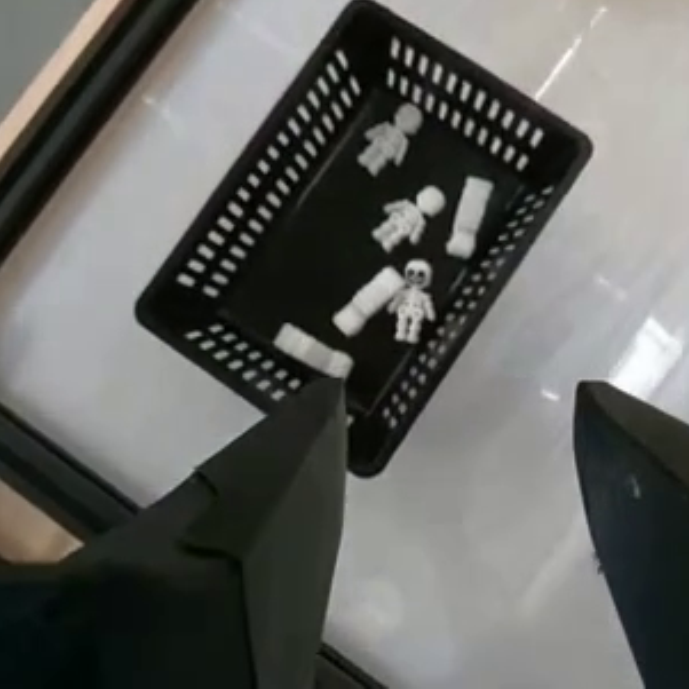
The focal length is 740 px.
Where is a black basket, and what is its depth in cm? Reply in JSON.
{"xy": [275, 257], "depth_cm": 33.2}
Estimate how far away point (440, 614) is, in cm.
31.9
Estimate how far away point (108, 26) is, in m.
0.335
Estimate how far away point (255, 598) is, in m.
0.061
